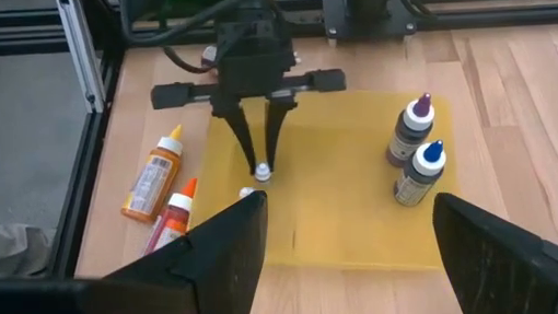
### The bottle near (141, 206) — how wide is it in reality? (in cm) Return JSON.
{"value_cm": 3.2}

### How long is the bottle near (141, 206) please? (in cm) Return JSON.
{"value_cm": 11.3}

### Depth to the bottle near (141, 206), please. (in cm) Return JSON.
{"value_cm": 36.8}

